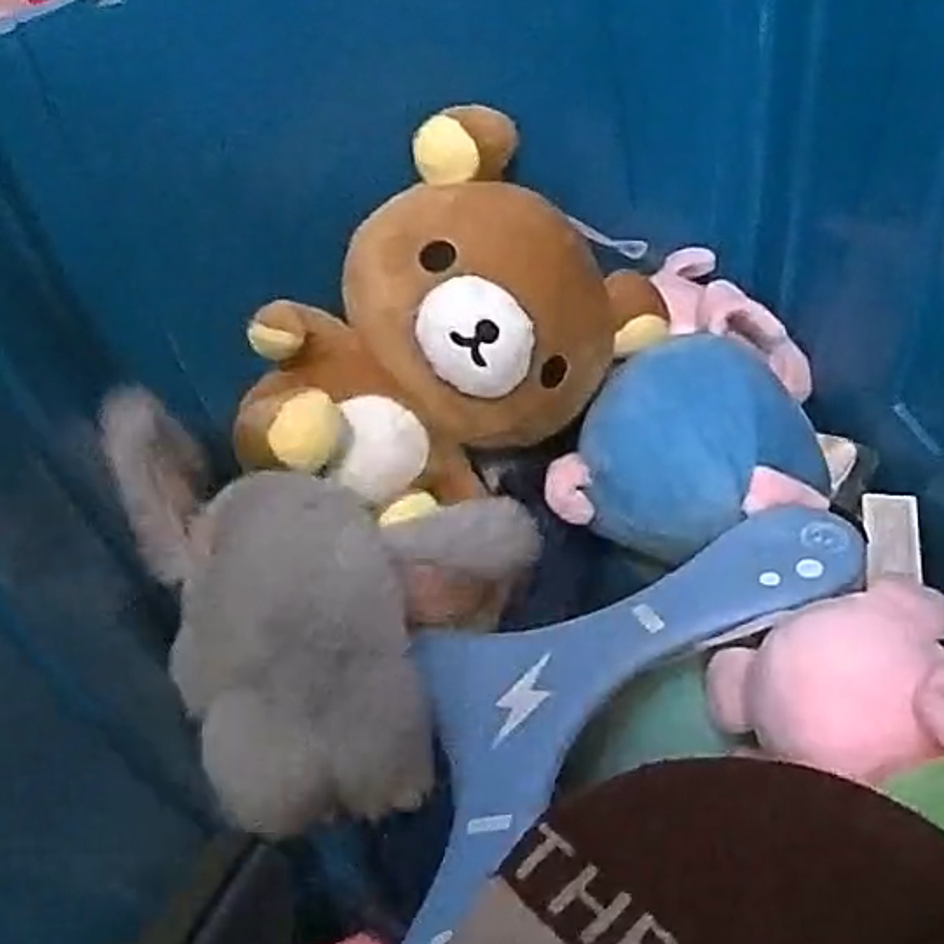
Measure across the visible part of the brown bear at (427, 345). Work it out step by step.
Actual size ≈ 10.3 cm
Opposite edges: (346, 259), (523, 445)
Size in pixels = √((523 - 346)² + (445 - 259)²) = 257 px
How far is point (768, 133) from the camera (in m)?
0.49
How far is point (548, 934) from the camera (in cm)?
21.9
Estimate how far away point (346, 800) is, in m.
0.33
